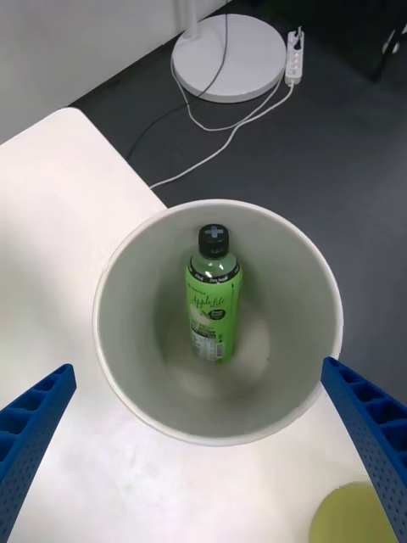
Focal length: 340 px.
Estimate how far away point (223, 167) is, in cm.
145.7
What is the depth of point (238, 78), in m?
1.59
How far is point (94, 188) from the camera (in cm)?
59.6
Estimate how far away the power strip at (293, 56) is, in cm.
167.9
